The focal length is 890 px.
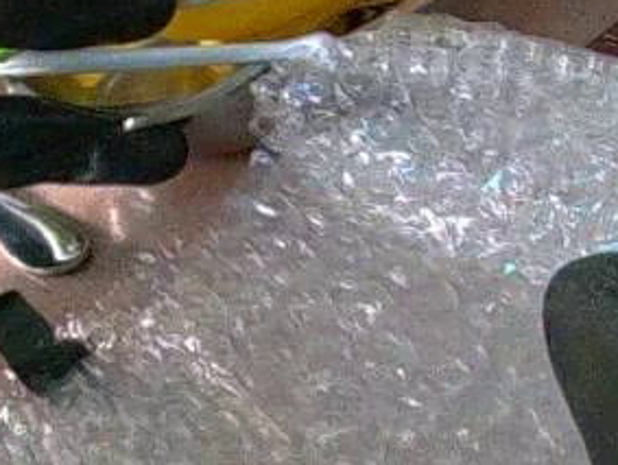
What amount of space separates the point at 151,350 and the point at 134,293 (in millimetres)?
29

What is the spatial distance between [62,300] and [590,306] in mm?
154

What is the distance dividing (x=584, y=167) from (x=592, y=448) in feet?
0.26

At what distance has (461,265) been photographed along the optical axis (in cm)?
15.6

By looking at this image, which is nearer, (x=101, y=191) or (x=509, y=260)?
(x=509, y=260)

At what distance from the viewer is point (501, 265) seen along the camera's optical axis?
6.00 inches

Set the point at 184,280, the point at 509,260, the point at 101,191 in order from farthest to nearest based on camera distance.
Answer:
the point at 101,191, the point at 184,280, the point at 509,260

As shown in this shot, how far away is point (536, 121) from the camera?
0.566 feet

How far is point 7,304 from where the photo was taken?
22.2 cm

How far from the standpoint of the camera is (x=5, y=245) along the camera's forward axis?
24.4 cm

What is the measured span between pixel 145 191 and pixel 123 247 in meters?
0.03

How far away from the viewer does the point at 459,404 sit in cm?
13.5

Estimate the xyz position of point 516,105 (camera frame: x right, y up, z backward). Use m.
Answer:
(0.040, 0.025, -0.178)

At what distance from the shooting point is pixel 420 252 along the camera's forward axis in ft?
0.53

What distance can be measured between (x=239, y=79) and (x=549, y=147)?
0.08 m

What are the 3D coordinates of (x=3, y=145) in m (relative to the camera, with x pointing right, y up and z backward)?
(-0.069, 0.020, -0.191)

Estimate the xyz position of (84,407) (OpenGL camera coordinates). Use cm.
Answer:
(-4.3, -3.3, -16.4)

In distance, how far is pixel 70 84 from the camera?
9.24 inches

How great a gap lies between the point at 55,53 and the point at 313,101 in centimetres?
7.9

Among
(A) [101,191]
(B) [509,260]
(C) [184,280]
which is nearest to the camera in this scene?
(B) [509,260]

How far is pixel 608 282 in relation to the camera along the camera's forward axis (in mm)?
92
